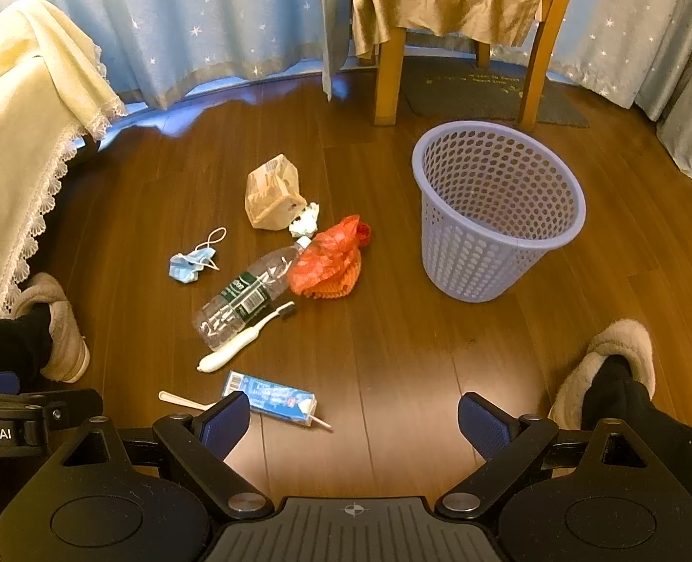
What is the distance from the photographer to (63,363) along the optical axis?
1.580ft

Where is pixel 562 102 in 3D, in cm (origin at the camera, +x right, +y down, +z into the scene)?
(70.2, -60.5, 96.0)

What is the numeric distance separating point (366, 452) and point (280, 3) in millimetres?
1023

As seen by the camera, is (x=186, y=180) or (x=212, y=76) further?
(x=212, y=76)

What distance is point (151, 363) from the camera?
0.54 meters

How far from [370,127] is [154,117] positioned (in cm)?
65.3

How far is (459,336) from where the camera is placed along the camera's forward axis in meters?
0.55

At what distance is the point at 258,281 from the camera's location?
1.769 feet

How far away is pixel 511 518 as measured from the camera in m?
0.05

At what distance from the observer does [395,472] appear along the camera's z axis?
0.45 m

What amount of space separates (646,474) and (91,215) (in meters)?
0.98

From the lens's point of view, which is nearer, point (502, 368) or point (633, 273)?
point (502, 368)

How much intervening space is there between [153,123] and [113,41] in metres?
0.30

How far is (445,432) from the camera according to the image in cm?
47.8

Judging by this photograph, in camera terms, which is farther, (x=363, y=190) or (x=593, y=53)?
(x=593, y=53)

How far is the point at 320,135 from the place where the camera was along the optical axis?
81.7cm

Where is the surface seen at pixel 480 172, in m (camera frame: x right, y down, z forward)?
(0.219, -0.182, 0.566)
